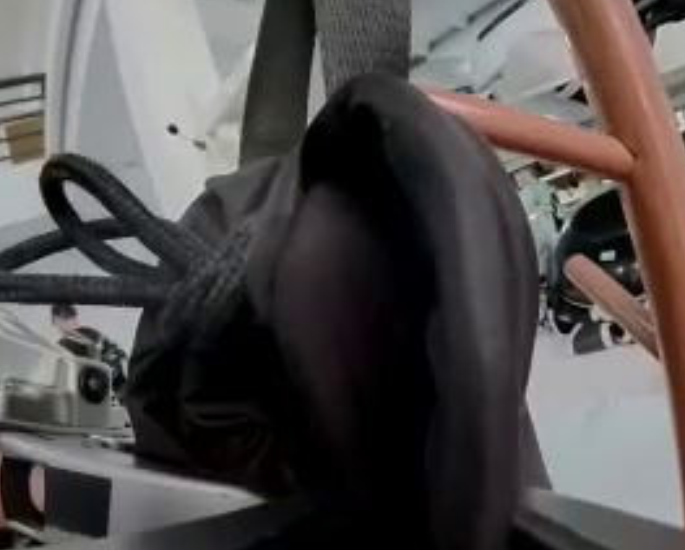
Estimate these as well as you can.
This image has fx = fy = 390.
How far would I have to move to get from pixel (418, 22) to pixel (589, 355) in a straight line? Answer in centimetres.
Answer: 101.0 cm
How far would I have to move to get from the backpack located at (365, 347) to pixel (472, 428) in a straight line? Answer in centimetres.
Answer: 2.7 cm
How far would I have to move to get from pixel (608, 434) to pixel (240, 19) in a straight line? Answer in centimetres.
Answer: 268.9 cm
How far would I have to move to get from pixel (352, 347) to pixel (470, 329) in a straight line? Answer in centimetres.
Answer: 2.5 cm
